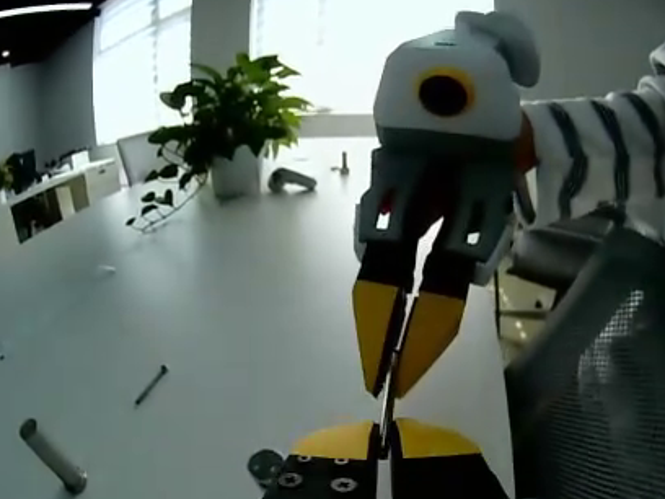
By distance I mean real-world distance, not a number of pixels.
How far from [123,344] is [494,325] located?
40.7 centimetres

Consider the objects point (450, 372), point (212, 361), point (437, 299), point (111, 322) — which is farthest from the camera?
point (111, 322)

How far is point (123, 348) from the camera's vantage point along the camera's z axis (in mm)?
322

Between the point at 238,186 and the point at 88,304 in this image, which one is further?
the point at 238,186

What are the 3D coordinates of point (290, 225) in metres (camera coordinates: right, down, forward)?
(-0.075, -0.043, 0.622)

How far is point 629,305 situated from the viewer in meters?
0.171

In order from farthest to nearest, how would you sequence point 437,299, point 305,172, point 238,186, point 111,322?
point 305,172 > point 238,186 > point 111,322 > point 437,299

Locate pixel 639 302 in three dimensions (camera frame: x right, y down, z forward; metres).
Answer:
(0.205, 0.033, 0.163)

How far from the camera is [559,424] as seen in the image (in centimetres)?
19.0

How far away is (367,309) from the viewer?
0.145m

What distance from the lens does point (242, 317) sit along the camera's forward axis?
0.369m

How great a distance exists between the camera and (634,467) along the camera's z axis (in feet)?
0.374

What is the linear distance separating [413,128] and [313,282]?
0.292 metres

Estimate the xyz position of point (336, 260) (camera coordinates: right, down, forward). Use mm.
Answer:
(6, 15, 485)

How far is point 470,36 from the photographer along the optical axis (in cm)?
14.0

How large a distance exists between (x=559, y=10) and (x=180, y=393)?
105.71 inches

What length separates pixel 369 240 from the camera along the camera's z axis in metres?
0.163

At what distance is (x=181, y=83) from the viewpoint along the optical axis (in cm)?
70.5

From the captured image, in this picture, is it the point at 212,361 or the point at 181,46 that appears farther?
the point at 181,46

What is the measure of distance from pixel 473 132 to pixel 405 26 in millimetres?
2347

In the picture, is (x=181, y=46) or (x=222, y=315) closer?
(x=222, y=315)

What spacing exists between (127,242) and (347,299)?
0.499 meters

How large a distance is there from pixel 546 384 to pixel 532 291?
1600mm
